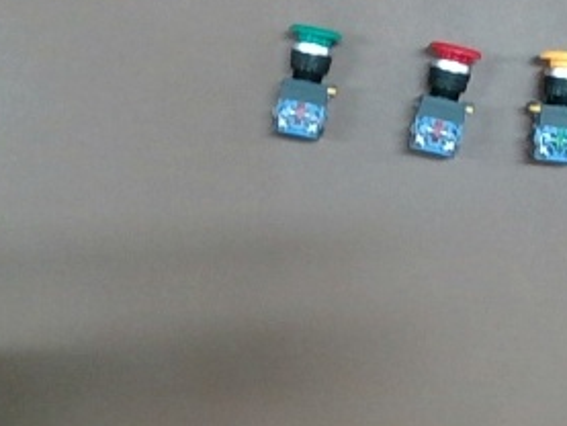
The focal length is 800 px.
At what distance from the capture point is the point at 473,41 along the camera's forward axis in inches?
21.82

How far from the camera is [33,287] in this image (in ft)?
2.027

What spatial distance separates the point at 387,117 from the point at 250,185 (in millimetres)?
112

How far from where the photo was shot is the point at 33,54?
23.64 inches

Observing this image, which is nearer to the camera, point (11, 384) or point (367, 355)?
point (367, 355)

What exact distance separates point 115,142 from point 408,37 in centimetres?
22.8

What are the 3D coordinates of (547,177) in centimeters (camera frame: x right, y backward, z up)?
(19.1, -55.6, 2.6)

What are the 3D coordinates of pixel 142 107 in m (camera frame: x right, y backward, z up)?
(-0.102, -0.593, 0.078)

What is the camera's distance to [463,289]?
22.55 inches

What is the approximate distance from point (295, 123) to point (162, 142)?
0.345 ft

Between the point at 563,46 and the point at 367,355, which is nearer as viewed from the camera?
the point at 563,46

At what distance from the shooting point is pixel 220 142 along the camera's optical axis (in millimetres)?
588

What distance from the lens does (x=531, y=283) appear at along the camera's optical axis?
56.5 cm

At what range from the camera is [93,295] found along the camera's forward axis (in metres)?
0.612

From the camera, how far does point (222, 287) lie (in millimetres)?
598

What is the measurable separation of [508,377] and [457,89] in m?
0.215

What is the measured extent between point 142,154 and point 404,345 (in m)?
0.238

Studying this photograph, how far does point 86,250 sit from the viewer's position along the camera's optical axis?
1.999 ft

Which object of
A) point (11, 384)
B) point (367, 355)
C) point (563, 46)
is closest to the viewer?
point (563, 46)

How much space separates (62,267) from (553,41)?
0.397 metres

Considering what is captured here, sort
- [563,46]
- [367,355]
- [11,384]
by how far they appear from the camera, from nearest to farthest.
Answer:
[563,46]
[367,355]
[11,384]

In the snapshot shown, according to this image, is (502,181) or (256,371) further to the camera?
(256,371)

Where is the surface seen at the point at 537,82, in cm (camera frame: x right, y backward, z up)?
(18.3, -55.1, 9.4)
